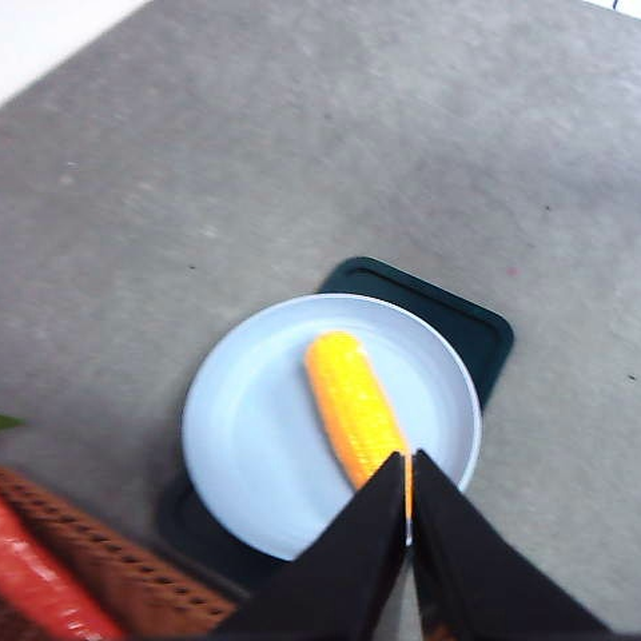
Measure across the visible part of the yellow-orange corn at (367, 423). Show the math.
Physical span ≈ 4.8 cm
Opposite edges: (329, 440), (391, 413)
Span in pixels = √((391 - 329)² + (440 - 413)²) = 68 px
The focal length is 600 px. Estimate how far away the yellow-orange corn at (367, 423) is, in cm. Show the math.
Depth = focal length × physical span / span in pixels = 600 × 4.8 / 68 = 42.4 cm
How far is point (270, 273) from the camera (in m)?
0.532
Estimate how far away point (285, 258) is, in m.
0.541
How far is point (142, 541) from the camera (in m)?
0.400
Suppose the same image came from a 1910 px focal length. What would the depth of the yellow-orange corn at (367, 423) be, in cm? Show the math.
Depth = focal length × physical span / span in pixels = 1910 × 4.8 / 68 = 134.8 cm
